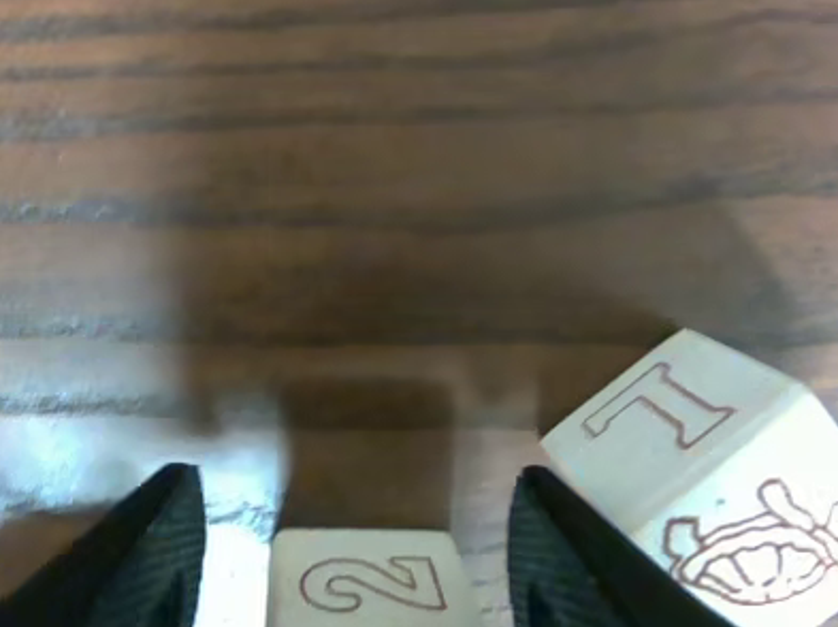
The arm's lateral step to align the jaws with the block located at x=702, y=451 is 44 millimetres to the right.
